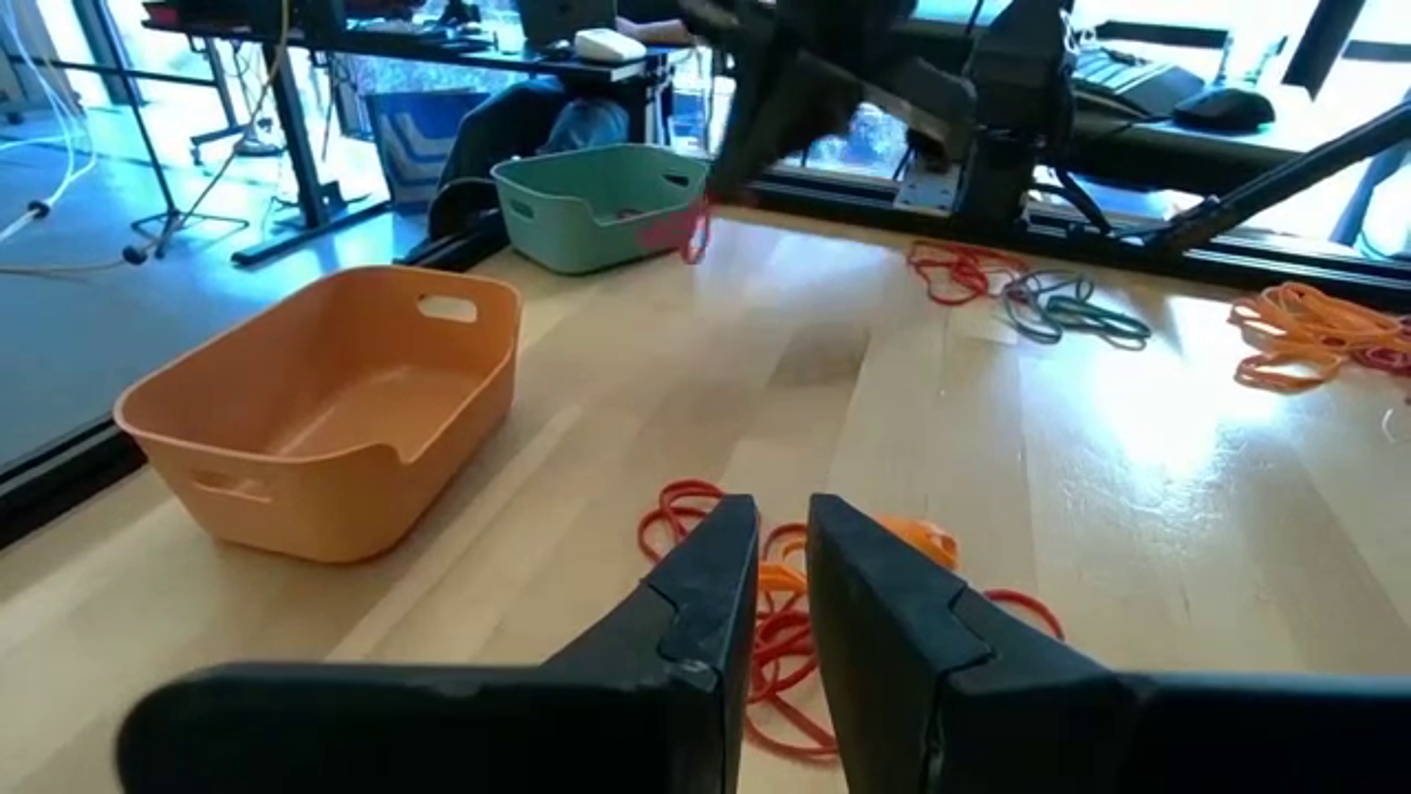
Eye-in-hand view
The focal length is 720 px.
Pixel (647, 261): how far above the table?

0.0 cm

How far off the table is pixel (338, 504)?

3.7 cm

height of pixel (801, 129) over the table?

12.9 cm

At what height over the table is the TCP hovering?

13.2 cm

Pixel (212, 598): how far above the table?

0.0 cm

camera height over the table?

20.8 cm

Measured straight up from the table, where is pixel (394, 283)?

5.4 cm

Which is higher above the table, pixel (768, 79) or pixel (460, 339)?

pixel (768, 79)

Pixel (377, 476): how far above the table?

4.3 cm

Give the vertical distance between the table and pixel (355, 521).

2.7 cm

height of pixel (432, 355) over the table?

1.6 cm

